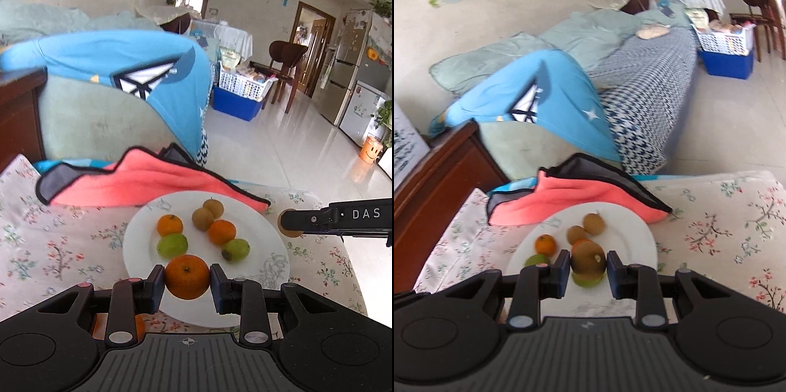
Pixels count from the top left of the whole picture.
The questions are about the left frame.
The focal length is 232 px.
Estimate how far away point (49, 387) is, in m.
0.04
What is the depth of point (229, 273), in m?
0.26
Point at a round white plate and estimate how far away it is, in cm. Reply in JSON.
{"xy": [269, 248], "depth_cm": 29.1}
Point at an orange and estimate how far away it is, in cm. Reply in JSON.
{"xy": [187, 276], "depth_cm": 13.4}
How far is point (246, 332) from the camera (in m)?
0.06
